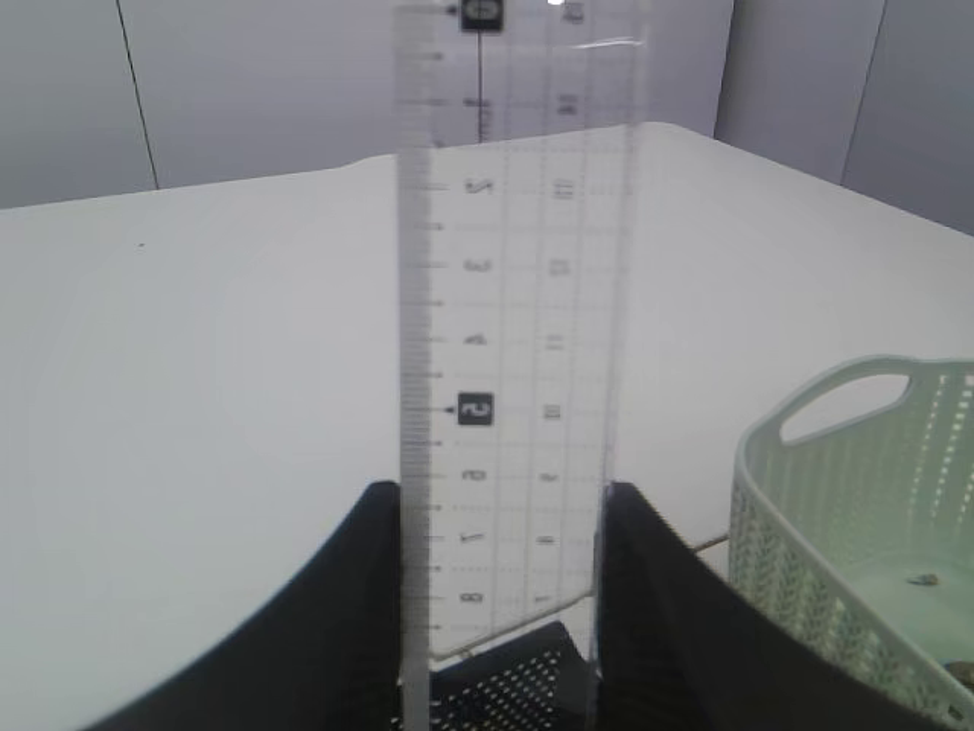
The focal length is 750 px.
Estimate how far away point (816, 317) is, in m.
0.523
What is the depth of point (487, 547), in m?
0.117
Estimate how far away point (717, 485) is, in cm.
36.9
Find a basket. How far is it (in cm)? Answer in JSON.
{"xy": [854, 513], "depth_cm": 30.6}
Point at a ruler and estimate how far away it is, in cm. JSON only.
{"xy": [519, 92], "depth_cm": 10.1}
